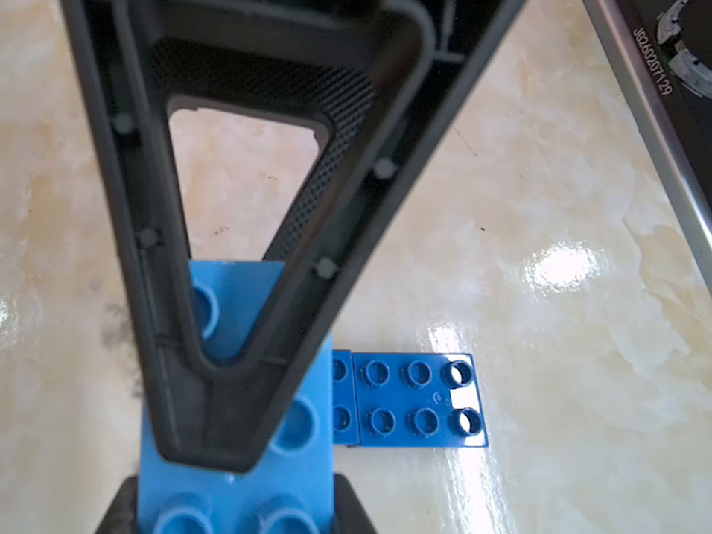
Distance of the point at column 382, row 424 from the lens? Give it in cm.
About 19.9cm
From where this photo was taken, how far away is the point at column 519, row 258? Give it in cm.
About 26.2cm
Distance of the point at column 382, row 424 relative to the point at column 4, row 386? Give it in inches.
About 5.9in
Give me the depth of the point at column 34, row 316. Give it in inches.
About 7.5in
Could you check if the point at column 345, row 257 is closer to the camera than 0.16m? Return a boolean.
True
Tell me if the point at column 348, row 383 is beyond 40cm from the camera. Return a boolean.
False
